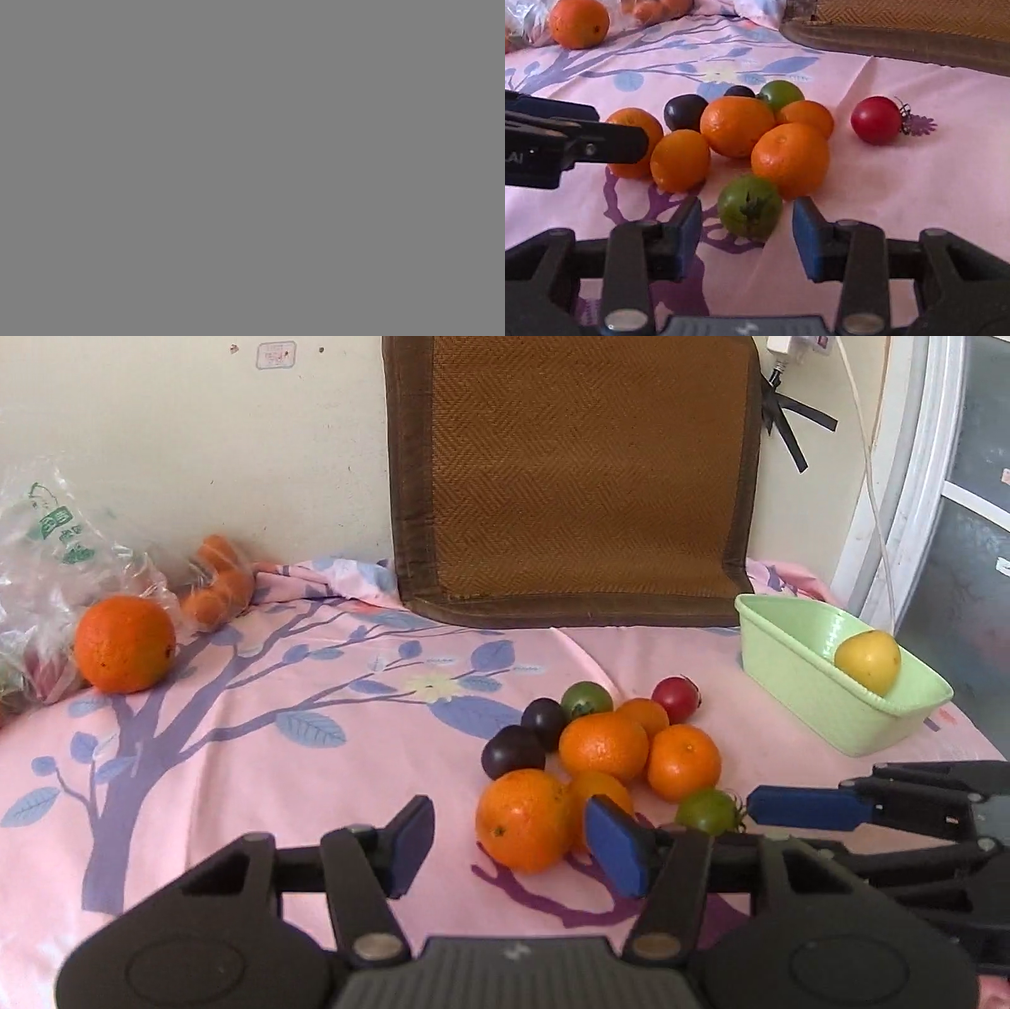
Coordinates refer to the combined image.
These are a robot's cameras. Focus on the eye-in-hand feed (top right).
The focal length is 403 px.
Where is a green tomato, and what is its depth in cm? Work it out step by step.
Location: (750, 206)
Edge pixels: (737, 236), (761, 177)
Apparent size = sqrt((761 - 737)^2 + (236 - 177)^2) = 64 px
Physical size ≈ 2.8 cm
Distance from the camera = focal length * physical size / apparent size = 403 * 2.8 / 64 = 17.6 cm
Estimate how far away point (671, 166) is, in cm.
19.6
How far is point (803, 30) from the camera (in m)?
0.39
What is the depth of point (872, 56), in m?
0.34
